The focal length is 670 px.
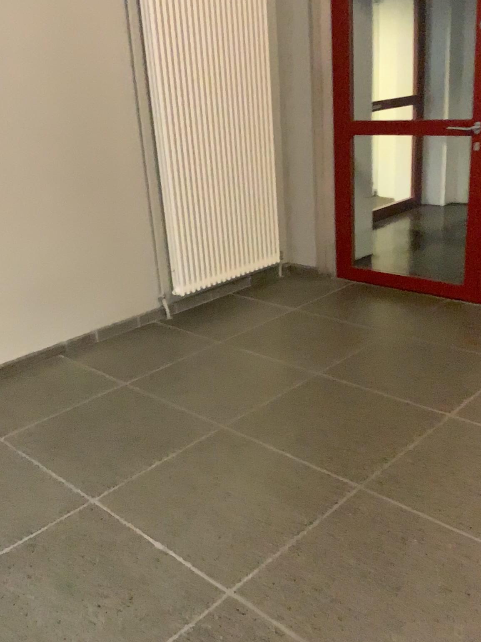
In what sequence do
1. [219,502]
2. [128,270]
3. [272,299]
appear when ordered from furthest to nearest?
[272,299], [128,270], [219,502]

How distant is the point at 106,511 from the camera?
2410 mm

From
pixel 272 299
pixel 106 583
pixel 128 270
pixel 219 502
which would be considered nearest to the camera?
pixel 106 583

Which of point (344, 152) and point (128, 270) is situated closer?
point (128, 270)

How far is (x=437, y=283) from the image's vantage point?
14.3ft

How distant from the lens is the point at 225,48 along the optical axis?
415cm

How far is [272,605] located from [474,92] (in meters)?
2.97

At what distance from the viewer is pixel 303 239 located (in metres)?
4.90

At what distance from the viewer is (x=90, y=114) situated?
3.71 meters

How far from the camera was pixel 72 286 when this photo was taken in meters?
3.85

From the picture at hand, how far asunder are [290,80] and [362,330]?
73.0 inches

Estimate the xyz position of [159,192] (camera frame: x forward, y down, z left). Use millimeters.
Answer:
(3997, -768, 484)

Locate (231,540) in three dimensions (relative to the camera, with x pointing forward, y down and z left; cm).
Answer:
(222, 73, 3)

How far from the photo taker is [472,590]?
1.93 meters

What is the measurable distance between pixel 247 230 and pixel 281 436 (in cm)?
212

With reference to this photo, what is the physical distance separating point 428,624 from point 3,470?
1.74 m

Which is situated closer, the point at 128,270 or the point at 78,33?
the point at 78,33

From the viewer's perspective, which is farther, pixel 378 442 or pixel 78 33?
pixel 78 33

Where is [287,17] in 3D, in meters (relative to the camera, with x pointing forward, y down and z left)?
(4.41, -2.02, -0.31)

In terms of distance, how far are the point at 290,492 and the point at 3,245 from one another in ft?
6.68

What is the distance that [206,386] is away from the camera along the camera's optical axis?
10.9 ft

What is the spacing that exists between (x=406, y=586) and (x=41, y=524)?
1.26 metres

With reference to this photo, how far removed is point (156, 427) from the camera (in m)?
2.98
